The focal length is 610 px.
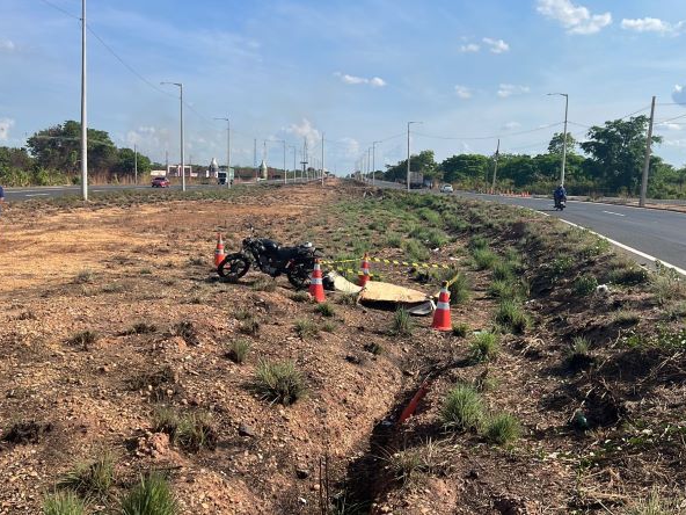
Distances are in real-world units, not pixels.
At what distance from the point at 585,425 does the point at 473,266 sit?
9298 mm

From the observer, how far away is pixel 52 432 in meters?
4.22

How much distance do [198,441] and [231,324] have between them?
2782mm

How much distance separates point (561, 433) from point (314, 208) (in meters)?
30.3

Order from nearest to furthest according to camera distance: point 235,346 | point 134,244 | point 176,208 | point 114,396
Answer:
1. point 114,396
2. point 235,346
3. point 134,244
4. point 176,208

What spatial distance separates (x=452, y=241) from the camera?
63.1ft

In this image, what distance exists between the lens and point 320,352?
256 inches

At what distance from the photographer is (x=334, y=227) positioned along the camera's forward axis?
72.3 feet

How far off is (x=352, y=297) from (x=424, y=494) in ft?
19.6

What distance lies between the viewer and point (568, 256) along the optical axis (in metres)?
11.8

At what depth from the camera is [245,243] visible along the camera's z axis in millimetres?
10538

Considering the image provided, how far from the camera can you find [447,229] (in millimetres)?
23452

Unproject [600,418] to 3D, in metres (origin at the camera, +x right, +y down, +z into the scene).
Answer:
(2.01, 1.25, 4.68)

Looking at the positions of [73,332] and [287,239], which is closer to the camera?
[73,332]

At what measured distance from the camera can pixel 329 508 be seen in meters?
3.92

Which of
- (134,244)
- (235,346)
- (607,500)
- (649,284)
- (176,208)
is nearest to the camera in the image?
(607,500)

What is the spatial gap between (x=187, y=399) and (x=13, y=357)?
1.73 m

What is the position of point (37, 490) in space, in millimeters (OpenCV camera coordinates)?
(-1772, 1350, 3567)

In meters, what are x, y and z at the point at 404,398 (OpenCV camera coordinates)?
(0.62, 1.42, 6.08)

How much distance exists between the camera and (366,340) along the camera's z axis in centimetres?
742

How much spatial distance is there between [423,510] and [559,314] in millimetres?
5569

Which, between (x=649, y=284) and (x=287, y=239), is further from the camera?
(x=287, y=239)

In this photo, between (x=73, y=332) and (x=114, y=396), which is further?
(x=73, y=332)
